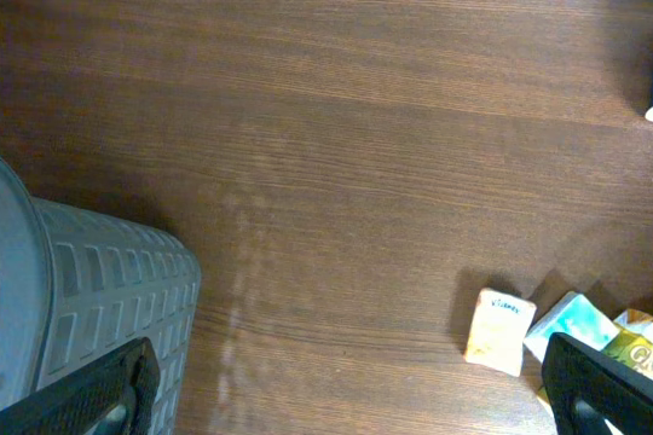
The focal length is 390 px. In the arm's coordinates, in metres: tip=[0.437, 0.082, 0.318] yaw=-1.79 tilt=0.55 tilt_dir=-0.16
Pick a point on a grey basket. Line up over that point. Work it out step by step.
Grey basket: at (74, 301)
Spot straight below the gripper: (362, 278)
Error right in the picture ~ -0.149 m
Error up in the picture ~ -0.001 m
Picture right, in the arm's axes = (cos(yaw), sin(yaw)) = (cos(-1.79), sin(-1.79)) = (-0.217, -0.976)
Picture up, in the arm's axes = (-sin(yaw), cos(yaw)) = (0.976, -0.217)
Move = error right * picture right + error up * picture up = -0.149 * (-0.217, -0.976) + (-0.001) * (0.976, -0.217) = (0.031, 0.146) m
New position = tip + move = (0.437, 0.082) + (0.031, 0.146) = (0.468, 0.228) m
Distance to move = sqrt(0.031**2 + 0.146**2) = 0.149 m
Lined up already (within 0.02 m)? 0.149 >= 0.02, so no
